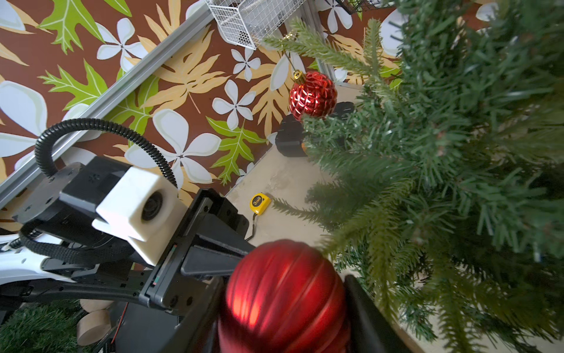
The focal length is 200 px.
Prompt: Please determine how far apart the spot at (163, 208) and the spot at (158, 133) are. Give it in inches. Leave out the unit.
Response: 20.7

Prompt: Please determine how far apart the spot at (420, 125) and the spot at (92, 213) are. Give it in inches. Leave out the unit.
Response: 7.8

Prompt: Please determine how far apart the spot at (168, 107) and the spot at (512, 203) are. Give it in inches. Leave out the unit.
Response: 25.6

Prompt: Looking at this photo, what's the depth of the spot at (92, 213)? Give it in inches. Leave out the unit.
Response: 4.1

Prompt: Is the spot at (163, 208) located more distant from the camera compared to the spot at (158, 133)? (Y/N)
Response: N

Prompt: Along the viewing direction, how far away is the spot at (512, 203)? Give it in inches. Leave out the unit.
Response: 4.0

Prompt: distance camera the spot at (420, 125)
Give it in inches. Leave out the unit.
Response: 5.1

